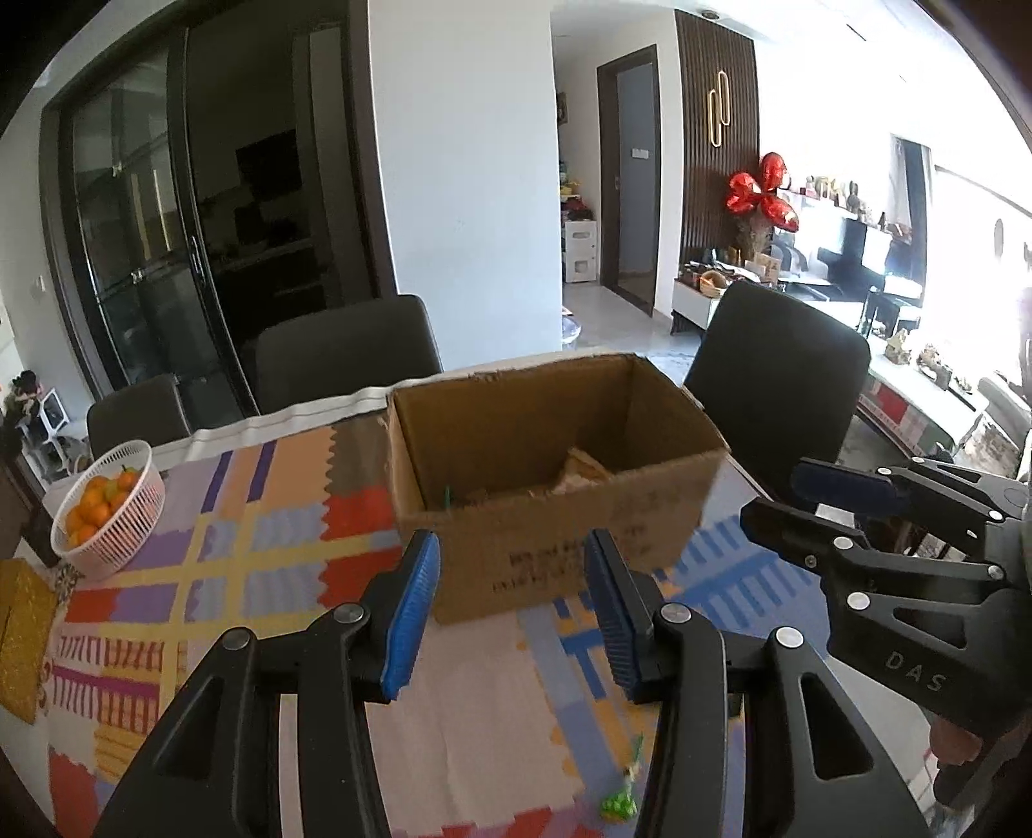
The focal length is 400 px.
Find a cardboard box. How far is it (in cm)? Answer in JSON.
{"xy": [496, 438], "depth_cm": 37.8}
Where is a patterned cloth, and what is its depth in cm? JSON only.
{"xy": [510, 734], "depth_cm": 23.5}
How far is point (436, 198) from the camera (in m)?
1.106
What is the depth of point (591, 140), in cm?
274.6
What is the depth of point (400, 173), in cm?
101.9
